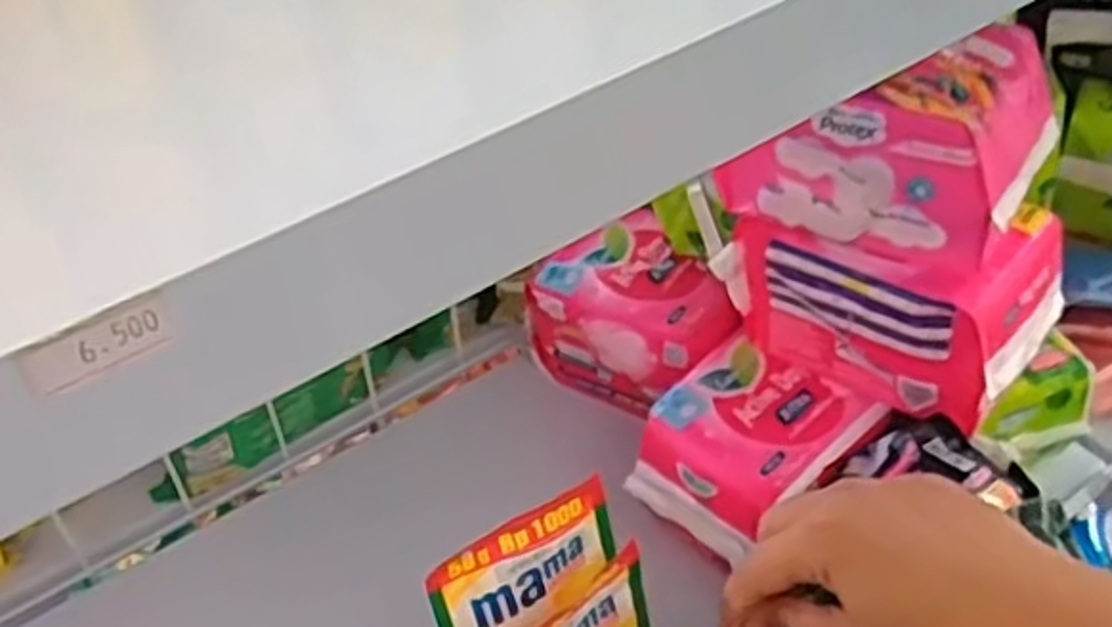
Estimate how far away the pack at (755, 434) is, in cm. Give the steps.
Edge pixels: (625, 487), (888, 408)
Physical size: about 14.4 cm
Apparent size = sqrt((888 - 625)^2 + (487 - 408)^2) = 275 px
Focal length: about 1070 px
Depth = focal length * physical size / apparent size = 1070 * 14.4 / 275 = 56.0 cm
